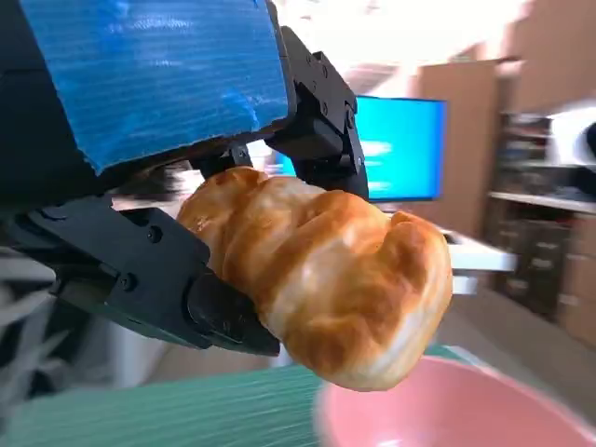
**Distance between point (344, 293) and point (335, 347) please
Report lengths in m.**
0.016 m

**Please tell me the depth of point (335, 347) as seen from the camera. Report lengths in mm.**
106 mm

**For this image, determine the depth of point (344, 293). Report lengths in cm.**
11.2 cm

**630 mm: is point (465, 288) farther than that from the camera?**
yep

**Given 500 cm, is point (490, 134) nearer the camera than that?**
yep

